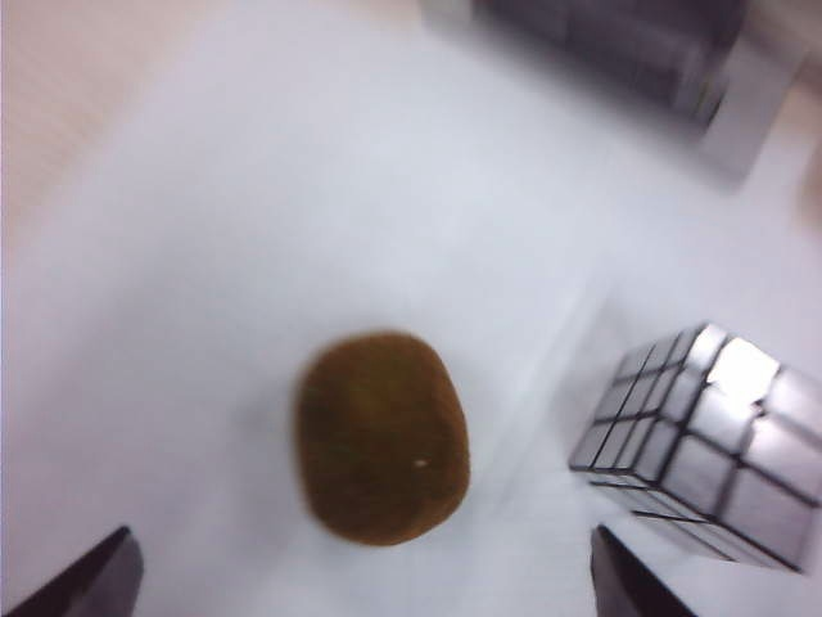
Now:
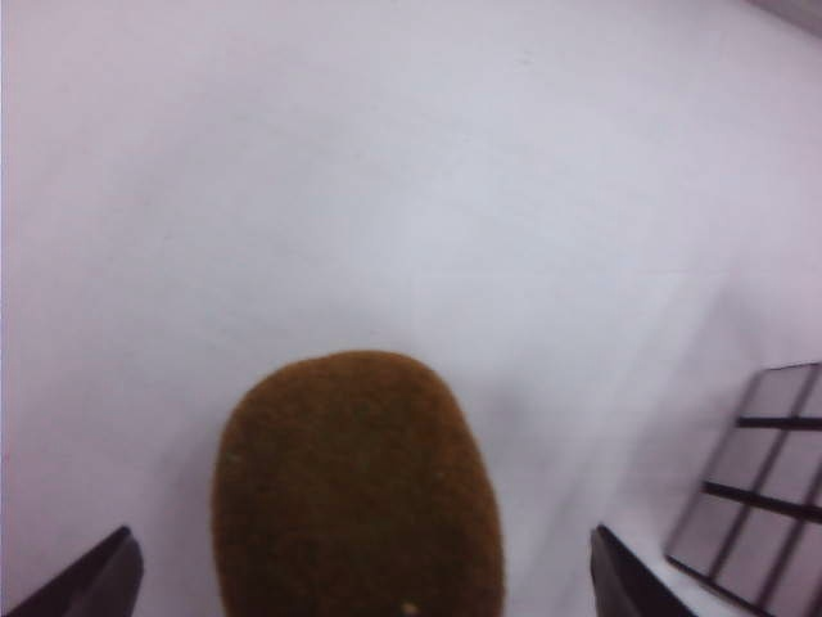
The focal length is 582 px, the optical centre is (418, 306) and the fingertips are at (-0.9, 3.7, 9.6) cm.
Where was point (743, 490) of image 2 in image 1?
[611, 418]
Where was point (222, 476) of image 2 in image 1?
[304, 401]
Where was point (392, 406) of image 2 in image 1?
[408, 358]
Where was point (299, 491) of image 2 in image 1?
[356, 403]
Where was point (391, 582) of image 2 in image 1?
[410, 449]
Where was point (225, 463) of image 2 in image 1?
[306, 393]
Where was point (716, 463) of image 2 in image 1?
[601, 407]
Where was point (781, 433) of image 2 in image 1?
[633, 383]
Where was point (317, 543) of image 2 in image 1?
[368, 429]
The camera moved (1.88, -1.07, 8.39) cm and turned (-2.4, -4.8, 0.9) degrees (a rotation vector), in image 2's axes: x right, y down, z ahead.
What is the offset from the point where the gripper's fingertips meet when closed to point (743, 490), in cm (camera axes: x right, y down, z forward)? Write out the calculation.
In image 1: (611, 418)
Lens distortion: small
Corrected for the turn = (611, 418) rotated by (2.4, 4.8, -0.9) degrees = (667, 393)
Shift in y = 393 − 490 = -97 px
Pixels from centre = 393 − 306 = 87 px
Depth = (focal length × move down − pixels from centre × move ahead) / shift = (582 × (-1.07) − 87 × 8.39) / (-97) = (-622.74 − 729.93) / (-97) = -1352.67 / (-97) = 13.9 cm
Right of the camera = (x − centre x) × depth / focal length = (743 − 418) × 13.9 / 582 = 7.8 cm
Down from the camera = (y − centre y) × depth / focal length = (490 − 306) × 13.9 / 582 = 4.4 cm
From the fingertips = (right, down, depth) − fingertips = (7.8, 4.4, 13.9) − (-0.9, 3.7, 9.6) = (8.7, 0.7, 4.3) cm
Would the fingertips close on that exact spot? no
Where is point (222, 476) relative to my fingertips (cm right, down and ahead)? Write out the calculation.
In image 1: (304, 401)
Lens distortion: small
Corrected for the turn = (304, 401) rotated by (2.4, 4.8, -0.9) degrees = (356, 376)
Shift in x = 356 − 222 = 134 px
Pixels from centre = 356 − 418 = -62 px
Depth = (focal length × move right − pixels from centre × move ahead) / shift = (582 × 1.88 − (-62) × 8.39) / 134 = (1094.16 − (-520.18)) / 134 = 1614.34 / 134 = 12.0 cm
Right of the camera = (x − centre x) × depth / focal length = (222 − 418) × 12.0 / 582 = -4.0 cm
Down from the camera = (y − centre y) × depth / focal length = (476 − 306) × 12.0 / 582 = 3.5 cm
From the fingertips = (right, down, depth) − fingertips = (-4.0, 3.5, 12.0) − (-0.9, 3.7, 9.6) = (-3.1, -0.2, 2.4) cm
Would the fingertips close on that exact spot? no
